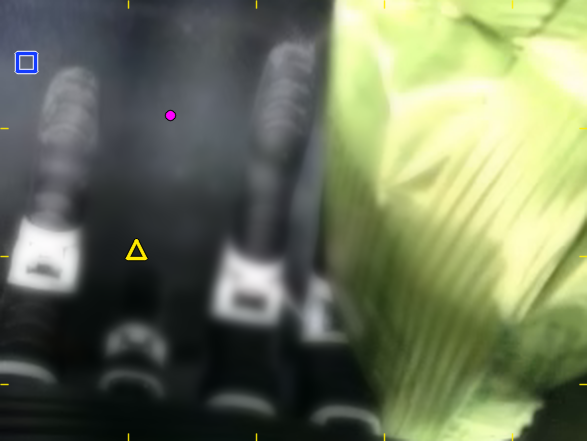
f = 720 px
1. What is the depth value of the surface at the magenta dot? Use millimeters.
about 329 millimeters
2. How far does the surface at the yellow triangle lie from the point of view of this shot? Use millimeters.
about 331 millimeters
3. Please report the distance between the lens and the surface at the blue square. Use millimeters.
about 293 millimeters
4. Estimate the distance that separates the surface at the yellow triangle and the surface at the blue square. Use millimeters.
about 100 millimeters
